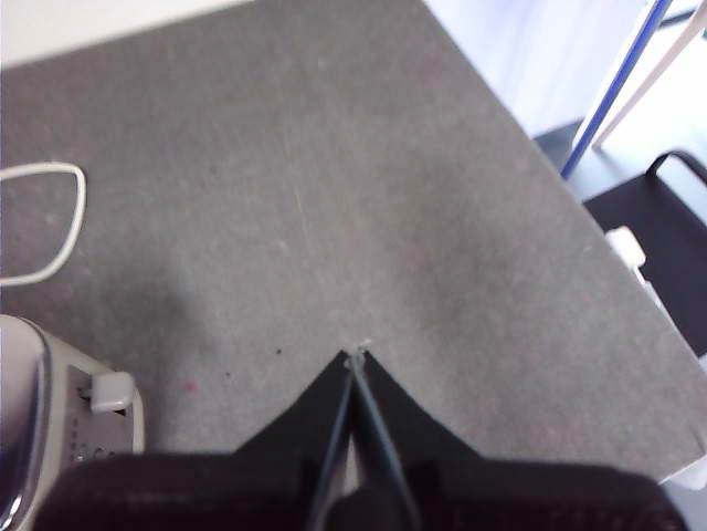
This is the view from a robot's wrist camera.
What's the distance between the spot at pixel [397, 357] and the spot at pixel [552, 196] in centimetres?
26.5 cm or so.
Camera-to-spot at pixel [531, 311] range in centimetres?
About 51.4 cm from the camera.
What's the camera depth reading for the spot at pixel [552, 196] in centimetres?
Around 57.4 cm.
I'm trying to figure out if the spot at pixel [28, 450] or the spot at pixel [540, 295] is closer to the camera. Which?
The spot at pixel [28, 450], I think.
